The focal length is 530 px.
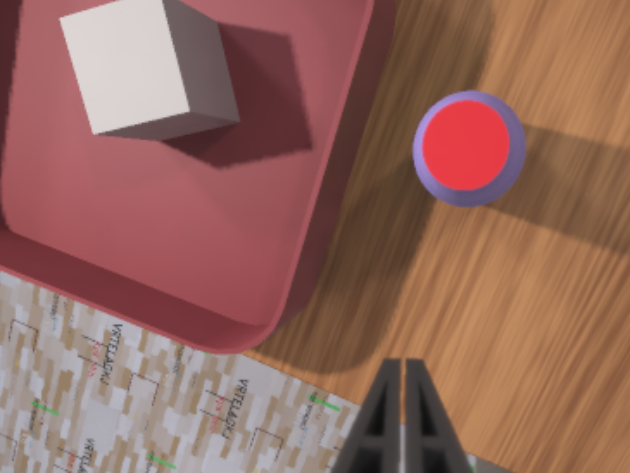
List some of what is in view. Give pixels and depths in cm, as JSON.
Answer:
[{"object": "cube", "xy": [151, 68], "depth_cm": 28.0}, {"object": "bin", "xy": [116, 202], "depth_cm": 36.0}, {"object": "bottle", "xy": [470, 149], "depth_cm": 18.3}]

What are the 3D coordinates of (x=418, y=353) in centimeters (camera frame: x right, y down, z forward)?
(6.4, 7.2, 31.1)

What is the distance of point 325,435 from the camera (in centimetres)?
117.4

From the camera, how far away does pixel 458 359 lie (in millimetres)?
304

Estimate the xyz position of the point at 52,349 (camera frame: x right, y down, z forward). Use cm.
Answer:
(-62.4, 28.6, 137.1)

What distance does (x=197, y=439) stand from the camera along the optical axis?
50.36 inches

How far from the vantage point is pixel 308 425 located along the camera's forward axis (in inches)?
46.63

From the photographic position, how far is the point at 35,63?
364mm

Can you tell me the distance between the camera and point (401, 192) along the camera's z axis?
1.000ft

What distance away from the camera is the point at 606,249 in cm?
27.2

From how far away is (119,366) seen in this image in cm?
131.9
